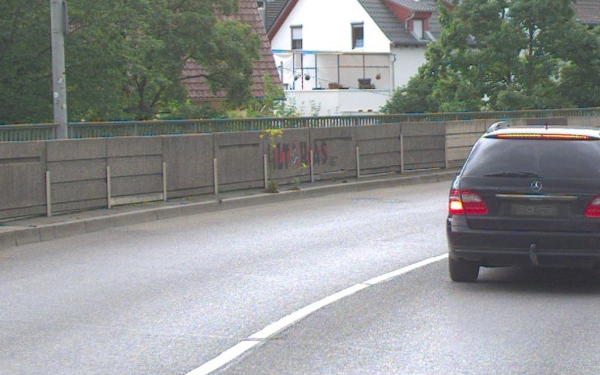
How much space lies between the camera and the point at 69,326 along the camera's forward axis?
1613 centimetres

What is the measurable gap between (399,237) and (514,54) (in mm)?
36115

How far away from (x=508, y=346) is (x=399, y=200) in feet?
65.2

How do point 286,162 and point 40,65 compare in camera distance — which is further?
point 40,65

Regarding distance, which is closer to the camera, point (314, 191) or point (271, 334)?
point (271, 334)

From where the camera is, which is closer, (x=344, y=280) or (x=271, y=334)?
(x=271, y=334)

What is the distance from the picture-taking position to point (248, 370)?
1385 centimetres

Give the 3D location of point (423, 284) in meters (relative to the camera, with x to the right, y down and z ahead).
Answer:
(1.13, 0.88, 20.80)

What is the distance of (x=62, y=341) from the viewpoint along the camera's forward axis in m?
15.2

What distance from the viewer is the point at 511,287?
67.8 feet

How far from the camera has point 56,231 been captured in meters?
24.9

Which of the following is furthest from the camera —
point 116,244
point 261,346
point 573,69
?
point 573,69

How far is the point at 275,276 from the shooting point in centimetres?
2126

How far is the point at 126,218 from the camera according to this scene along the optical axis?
90.1ft

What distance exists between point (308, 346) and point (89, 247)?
9536 mm

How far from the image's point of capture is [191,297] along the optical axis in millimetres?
18881

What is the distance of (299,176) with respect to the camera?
3552 cm

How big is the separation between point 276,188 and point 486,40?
98.2 ft

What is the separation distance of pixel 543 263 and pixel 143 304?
3.72m

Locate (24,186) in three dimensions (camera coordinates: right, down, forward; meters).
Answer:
(-3.05, -0.02, 25.34)

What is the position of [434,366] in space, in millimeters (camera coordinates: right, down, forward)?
(847, 1125, 14350)

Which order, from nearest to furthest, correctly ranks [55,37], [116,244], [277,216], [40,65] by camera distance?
[116,244] → [277,216] → [55,37] → [40,65]

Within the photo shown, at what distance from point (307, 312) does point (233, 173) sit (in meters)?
15.0
